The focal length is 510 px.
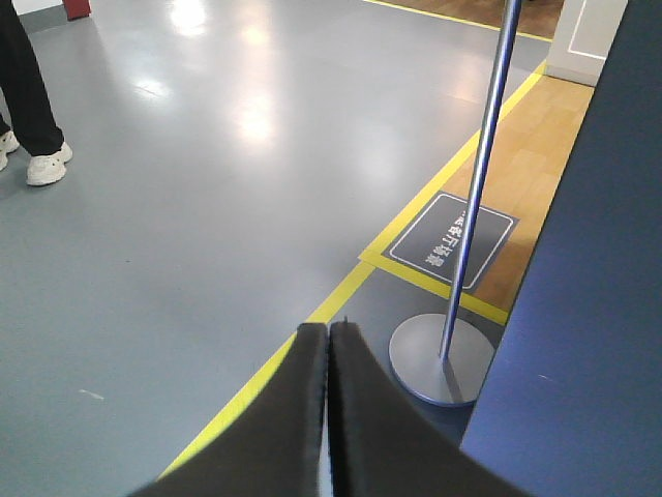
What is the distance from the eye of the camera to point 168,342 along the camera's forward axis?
1.366 metres

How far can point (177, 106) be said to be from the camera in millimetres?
2463

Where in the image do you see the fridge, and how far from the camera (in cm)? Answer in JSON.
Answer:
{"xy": [590, 311], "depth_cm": 57.0}

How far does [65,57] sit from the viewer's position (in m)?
2.900

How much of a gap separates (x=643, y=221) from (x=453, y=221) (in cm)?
130.7

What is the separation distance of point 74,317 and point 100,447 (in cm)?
43.4

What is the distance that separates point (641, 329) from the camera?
1.795ft

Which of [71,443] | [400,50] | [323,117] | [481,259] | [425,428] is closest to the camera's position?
[425,428]

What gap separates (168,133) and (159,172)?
1.059 feet

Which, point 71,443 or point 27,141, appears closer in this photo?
point 71,443

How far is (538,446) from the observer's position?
726 millimetres

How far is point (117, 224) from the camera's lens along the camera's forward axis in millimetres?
1759

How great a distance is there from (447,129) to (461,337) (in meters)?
1.222

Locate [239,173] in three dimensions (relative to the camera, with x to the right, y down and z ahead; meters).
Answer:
(-0.365, -0.230, 2.011)

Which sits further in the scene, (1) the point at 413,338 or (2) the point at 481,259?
(2) the point at 481,259

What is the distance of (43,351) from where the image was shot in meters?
1.342

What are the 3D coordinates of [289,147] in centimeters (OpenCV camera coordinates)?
(-18.4, -36.0, 217.9)

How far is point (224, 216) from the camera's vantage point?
1.794 metres
